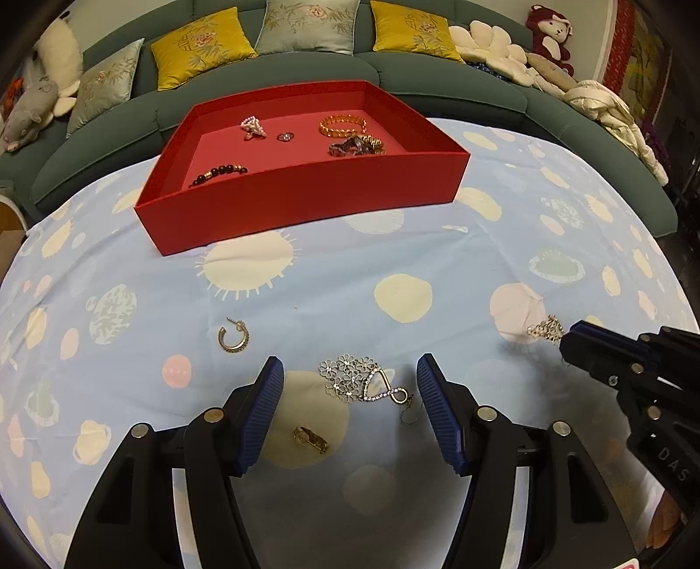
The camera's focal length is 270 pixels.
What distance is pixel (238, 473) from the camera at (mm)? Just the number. 61
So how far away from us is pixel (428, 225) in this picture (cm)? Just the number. 19.1
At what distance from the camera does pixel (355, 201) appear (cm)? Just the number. 18.3
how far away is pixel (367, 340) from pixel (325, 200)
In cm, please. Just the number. 9.7
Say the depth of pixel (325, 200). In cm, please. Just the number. 17.5
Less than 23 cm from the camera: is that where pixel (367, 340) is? Yes.
